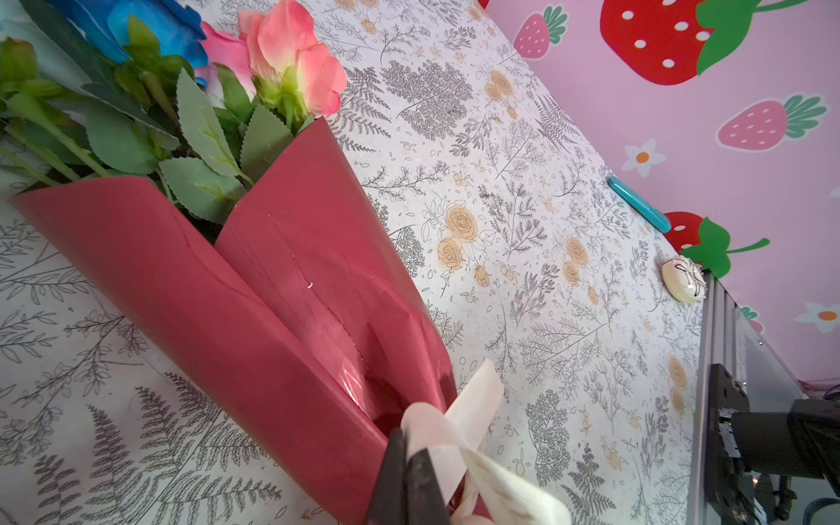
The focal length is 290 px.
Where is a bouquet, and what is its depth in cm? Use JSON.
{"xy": [155, 77], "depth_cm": 16.4}
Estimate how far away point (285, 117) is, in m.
0.229
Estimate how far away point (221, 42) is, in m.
0.198
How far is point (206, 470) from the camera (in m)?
0.155
